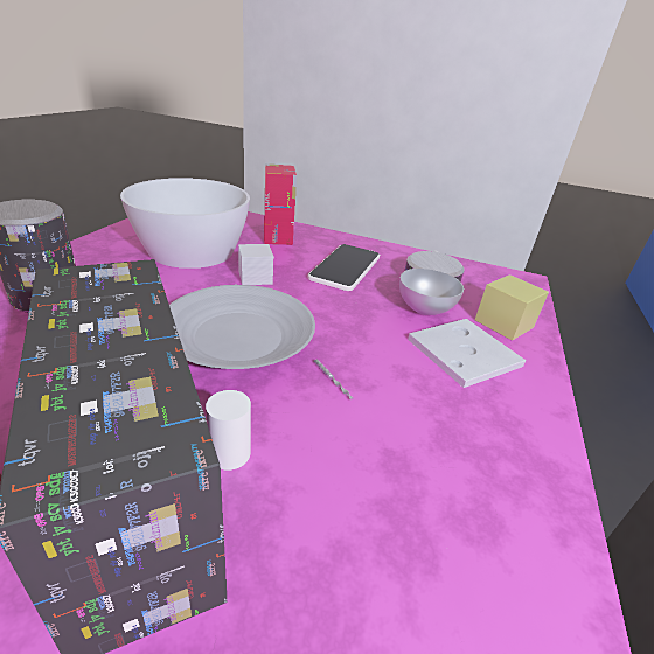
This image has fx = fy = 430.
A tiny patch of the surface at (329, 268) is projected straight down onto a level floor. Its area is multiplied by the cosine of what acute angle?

0 deg

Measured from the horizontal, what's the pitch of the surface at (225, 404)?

0 deg

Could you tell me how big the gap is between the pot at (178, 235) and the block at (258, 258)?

21 mm

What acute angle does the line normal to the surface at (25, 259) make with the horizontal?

0 deg

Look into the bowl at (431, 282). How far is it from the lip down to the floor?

35 mm

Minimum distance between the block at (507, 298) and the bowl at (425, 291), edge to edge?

25 mm

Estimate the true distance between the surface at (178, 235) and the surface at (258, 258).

110 mm

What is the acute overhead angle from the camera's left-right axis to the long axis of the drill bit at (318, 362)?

56 deg

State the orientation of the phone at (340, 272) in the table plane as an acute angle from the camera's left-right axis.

67 deg

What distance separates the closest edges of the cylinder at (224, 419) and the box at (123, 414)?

14 mm

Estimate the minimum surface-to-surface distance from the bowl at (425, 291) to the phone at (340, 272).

67 mm

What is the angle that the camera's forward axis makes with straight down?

57 deg

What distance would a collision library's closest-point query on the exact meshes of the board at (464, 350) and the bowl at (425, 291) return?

17 mm

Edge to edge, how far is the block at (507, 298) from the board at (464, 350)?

21 mm

